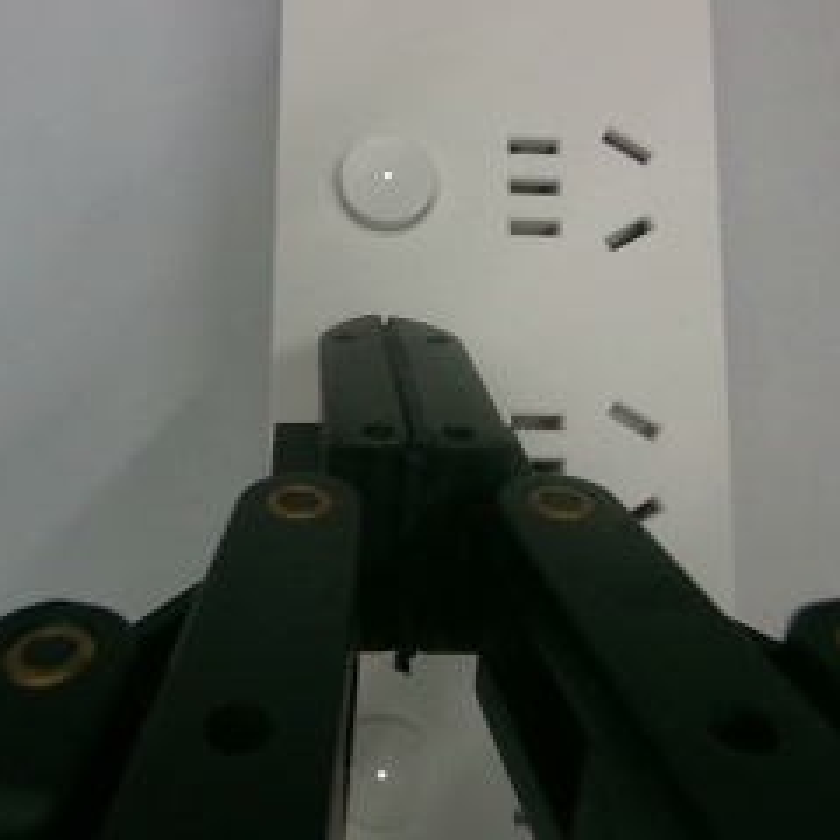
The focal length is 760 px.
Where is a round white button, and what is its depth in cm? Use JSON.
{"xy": [386, 173], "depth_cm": 11.4}
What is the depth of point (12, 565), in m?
0.136
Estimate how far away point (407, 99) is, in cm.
11.6
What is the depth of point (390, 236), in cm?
11.4
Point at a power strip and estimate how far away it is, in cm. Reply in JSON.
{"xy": [502, 204], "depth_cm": 11.5}
